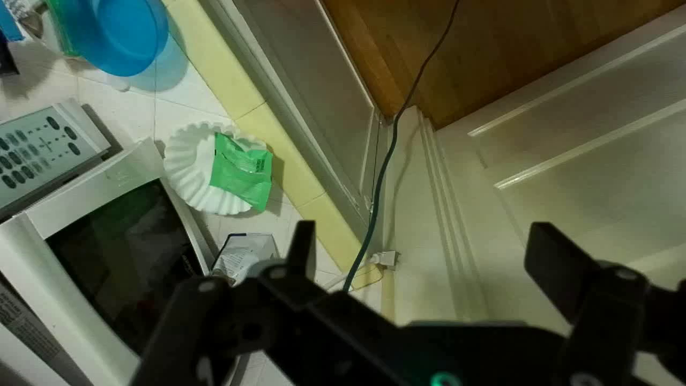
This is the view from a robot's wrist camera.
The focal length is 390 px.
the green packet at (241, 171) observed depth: 541 mm
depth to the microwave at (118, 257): 480 mm
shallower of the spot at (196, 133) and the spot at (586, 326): the spot at (586, 326)
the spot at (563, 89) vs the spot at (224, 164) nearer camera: the spot at (224, 164)
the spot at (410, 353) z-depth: 75 mm
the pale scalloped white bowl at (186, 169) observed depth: 561 mm
